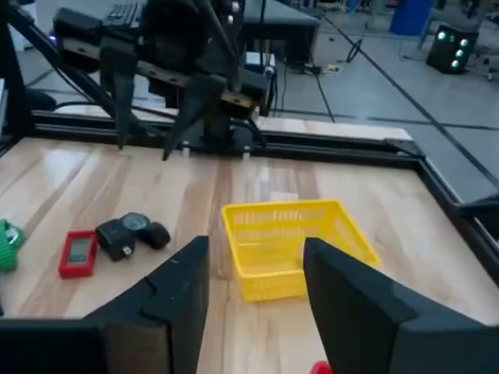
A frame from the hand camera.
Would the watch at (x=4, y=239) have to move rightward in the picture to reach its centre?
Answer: yes
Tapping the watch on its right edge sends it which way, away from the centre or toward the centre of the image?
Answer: away from the centre
